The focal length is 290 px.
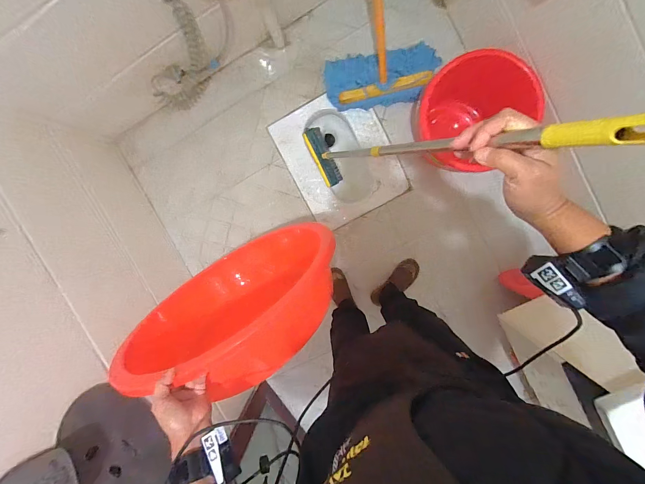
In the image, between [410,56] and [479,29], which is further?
[410,56]

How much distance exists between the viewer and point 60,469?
0.58 metres

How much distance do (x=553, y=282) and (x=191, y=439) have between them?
20.71 inches

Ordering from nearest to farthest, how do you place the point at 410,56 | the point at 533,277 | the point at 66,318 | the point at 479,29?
the point at 533,277 → the point at 66,318 → the point at 479,29 → the point at 410,56

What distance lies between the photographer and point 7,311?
70.7 centimetres

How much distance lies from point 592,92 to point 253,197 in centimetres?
119.1

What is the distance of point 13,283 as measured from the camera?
0.74m

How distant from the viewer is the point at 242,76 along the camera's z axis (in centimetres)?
120.9

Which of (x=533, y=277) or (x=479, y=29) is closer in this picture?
(x=533, y=277)

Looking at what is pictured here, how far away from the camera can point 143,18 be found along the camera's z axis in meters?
0.99

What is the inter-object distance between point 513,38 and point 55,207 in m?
1.57

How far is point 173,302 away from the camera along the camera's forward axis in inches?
31.11

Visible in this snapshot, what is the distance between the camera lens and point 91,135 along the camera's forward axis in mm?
1137

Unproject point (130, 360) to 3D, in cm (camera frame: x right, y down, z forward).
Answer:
(-40.5, 25.1, 61.9)

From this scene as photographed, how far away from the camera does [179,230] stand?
1390 millimetres

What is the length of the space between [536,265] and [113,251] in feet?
4.00

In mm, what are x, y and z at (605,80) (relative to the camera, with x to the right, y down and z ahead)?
(672, -384, 696)

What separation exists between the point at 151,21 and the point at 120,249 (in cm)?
80.3

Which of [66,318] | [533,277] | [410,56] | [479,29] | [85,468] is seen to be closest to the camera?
[533,277]

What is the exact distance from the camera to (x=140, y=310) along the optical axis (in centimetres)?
107.9

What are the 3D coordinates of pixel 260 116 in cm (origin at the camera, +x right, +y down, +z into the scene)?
(-26.8, -54.5, 127.1)

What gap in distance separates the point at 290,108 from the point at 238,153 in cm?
30.5

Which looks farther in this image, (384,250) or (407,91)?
(384,250)
